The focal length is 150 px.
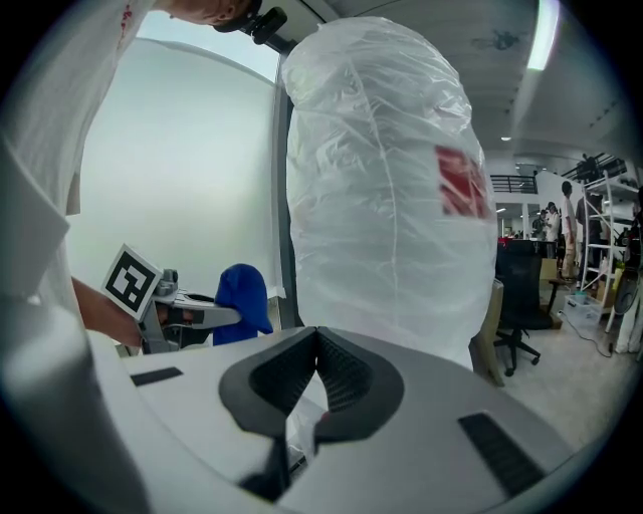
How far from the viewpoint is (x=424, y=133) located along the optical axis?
0.078 m

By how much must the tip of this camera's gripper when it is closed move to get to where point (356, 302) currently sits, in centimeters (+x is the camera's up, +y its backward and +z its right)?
(1.5, -0.5, 3.4)

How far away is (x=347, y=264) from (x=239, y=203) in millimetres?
645

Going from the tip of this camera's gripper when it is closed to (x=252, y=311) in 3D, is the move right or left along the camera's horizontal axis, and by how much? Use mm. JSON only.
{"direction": "left", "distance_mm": 100}

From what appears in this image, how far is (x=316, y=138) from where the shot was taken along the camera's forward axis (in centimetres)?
12.3

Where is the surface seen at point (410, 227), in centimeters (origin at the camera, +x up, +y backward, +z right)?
(1.6, -8.7, 5.6)

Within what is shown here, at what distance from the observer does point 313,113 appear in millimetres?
119

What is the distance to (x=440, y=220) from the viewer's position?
0.083 meters

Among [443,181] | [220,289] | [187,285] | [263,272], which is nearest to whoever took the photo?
[443,181]

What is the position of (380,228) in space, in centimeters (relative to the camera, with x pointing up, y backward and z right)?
(1.7, -9.6, 3.9)

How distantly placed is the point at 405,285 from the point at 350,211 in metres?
0.065

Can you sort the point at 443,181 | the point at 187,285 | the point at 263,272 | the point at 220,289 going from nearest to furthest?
1. the point at 443,181
2. the point at 220,289
3. the point at 187,285
4. the point at 263,272

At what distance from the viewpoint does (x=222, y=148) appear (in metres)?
0.505

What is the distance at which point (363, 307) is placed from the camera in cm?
10.9

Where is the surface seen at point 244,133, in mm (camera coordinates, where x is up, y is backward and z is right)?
(567, -560, -358)

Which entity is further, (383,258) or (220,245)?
(220,245)

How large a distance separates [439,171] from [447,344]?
141mm

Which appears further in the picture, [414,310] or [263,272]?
[263,272]

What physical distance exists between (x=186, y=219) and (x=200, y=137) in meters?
0.350

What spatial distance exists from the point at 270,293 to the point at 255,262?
168 mm

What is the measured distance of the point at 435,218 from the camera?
0.275ft

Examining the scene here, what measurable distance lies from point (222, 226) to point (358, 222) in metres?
0.616

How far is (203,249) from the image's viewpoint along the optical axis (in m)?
0.494

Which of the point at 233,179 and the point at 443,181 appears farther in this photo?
the point at 233,179

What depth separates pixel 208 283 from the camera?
0.503 metres

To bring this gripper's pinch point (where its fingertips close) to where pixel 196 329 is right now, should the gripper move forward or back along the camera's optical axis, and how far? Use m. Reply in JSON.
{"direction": "forward", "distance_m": 0.058}

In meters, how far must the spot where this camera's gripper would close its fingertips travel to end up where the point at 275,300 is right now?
0.701
